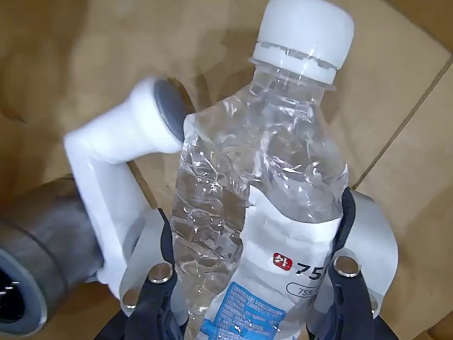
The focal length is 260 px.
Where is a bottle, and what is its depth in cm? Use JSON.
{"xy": [264, 177], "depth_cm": 7.8}
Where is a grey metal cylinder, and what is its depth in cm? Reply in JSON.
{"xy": [5, 270], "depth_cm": 8.6}
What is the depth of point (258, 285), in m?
0.09
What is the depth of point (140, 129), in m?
0.10
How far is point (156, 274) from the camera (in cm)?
8.5
